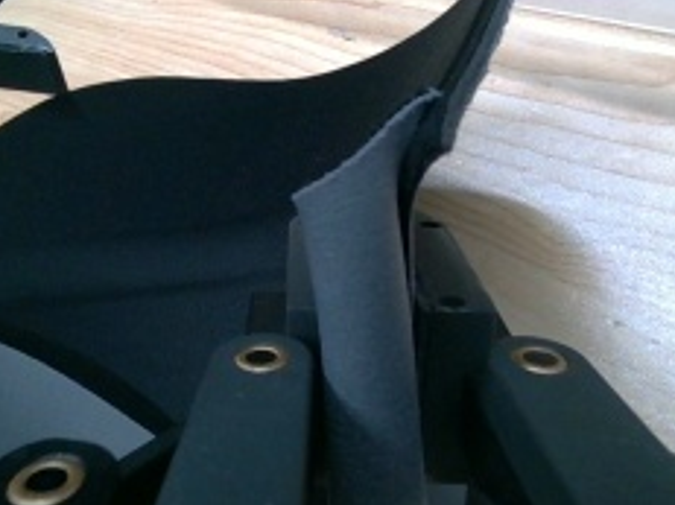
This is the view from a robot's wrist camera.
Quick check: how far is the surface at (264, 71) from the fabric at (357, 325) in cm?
23.4 cm
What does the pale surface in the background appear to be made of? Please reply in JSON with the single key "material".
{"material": "wood"}
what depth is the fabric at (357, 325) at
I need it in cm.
7.2 cm
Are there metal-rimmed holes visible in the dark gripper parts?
Yes, there are.
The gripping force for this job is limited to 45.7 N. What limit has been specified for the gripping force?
45.7 N
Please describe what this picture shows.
The picture shows dark gripper parts with brass-coloured rings around a raised fold of grey, cloth-like material, with a larger dark curved sheet behind it, above a pale wooden surface.
